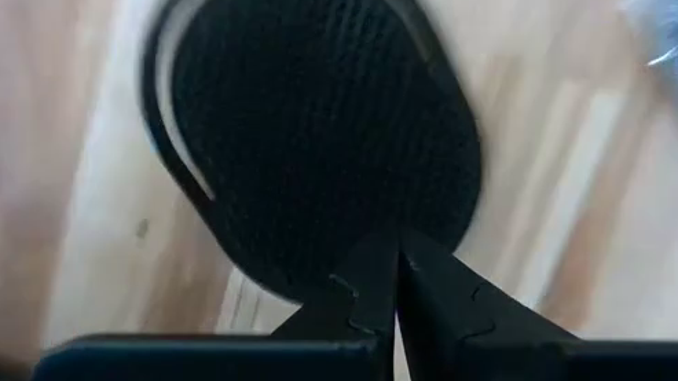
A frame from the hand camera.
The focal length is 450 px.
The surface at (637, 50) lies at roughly 122 mm from the camera.
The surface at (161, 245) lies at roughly 125 mm from the camera.
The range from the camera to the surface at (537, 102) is 124 mm.
